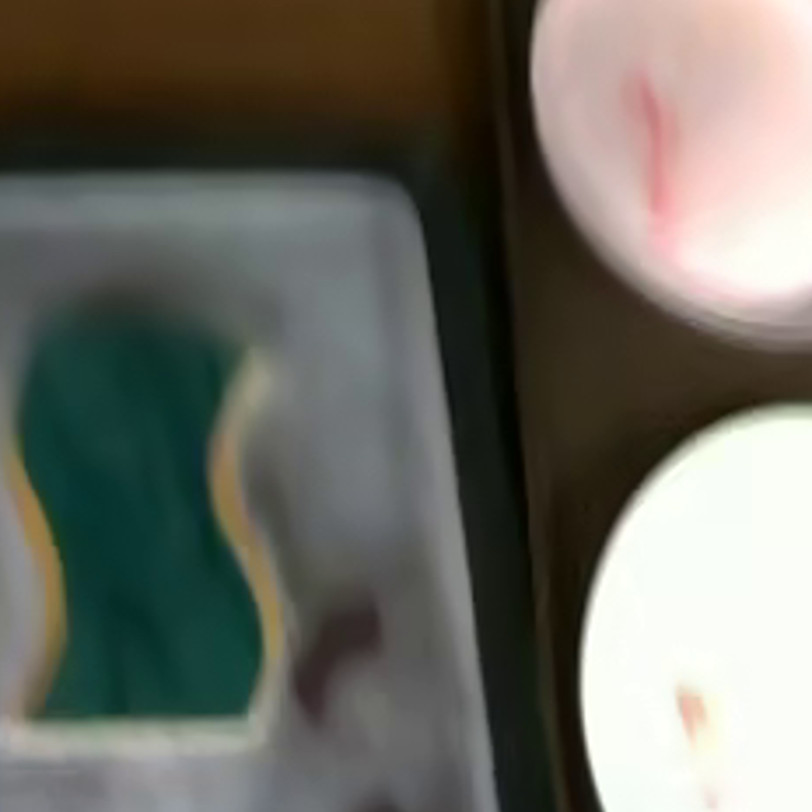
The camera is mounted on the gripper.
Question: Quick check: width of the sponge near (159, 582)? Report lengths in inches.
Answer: about 2.6 inches

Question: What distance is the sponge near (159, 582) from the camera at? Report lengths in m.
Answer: about 0.348 metres

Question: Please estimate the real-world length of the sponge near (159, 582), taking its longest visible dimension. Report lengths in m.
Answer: about 0.127 metres

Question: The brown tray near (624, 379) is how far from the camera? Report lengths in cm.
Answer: about 42.7 centimetres

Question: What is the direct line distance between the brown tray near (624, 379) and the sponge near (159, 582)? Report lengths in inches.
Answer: about 7.0 inches

